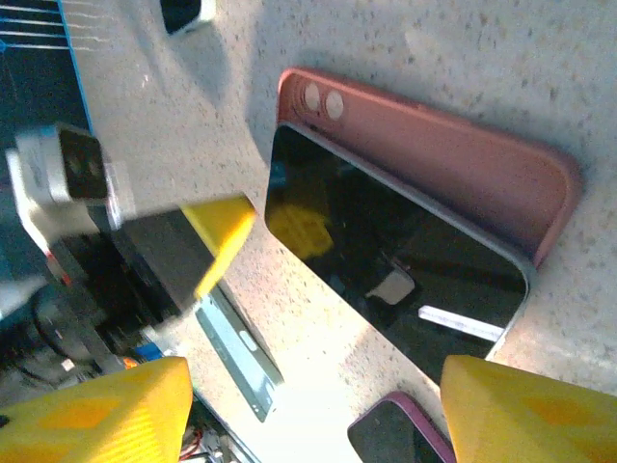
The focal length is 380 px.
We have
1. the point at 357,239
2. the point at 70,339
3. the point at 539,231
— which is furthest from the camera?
the point at 70,339

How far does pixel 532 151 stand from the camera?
12.3 centimetres

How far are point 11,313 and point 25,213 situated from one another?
0.226 feet

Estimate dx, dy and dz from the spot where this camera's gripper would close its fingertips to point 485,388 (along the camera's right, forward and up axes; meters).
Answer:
(0.032, -0.021, 0.005)

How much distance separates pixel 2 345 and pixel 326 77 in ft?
0.749

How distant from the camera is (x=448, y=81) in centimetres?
14.3

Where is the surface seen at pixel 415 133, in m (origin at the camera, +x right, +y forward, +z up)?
(0.045, 0.160, 0.043)

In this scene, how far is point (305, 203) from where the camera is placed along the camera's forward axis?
0.207 meters

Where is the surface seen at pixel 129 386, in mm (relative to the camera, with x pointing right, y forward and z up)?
(-36, 75, -30)

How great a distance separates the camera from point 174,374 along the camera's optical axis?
84 millimetres

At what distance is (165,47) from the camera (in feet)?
1.084

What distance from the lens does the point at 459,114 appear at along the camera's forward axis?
14.4 centimetres

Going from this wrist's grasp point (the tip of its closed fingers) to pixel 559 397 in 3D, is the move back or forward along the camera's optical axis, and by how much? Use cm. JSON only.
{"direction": "back", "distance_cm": 2.3}

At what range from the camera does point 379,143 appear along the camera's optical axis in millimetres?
176

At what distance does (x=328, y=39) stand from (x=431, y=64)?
0.061 m

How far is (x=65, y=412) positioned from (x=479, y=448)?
0.080m

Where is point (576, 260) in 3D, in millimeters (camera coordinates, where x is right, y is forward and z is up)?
(89, 125, -9)

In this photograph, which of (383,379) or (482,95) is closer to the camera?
(482,95)

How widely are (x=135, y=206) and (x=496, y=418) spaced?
55.6cm

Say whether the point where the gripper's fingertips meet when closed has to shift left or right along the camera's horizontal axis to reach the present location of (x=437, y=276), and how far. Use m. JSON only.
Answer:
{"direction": "right", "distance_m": 0.050}

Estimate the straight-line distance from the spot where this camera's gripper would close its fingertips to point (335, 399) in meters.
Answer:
0.185

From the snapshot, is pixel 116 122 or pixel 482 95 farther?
pixel 116 122

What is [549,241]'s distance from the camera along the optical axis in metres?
0.128

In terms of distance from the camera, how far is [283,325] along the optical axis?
290 mm

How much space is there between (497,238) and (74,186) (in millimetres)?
210

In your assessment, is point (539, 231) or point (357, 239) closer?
point (539, 231)

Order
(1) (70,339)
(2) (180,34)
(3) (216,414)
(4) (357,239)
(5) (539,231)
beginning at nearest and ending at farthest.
1. (5) (539,231)
2. (4) (357,239)
3. (1) (70,339)
4. (2) (180,34)
5. (3) (216,414)
